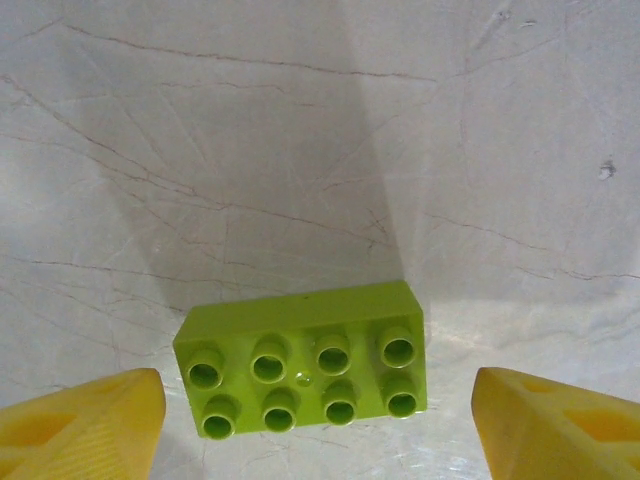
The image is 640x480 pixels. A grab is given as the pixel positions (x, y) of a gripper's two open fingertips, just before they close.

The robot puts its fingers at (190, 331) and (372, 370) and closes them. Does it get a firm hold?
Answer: No

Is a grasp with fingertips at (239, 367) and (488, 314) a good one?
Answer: No

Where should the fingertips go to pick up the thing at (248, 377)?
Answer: [[176, 415], [455, 318]]

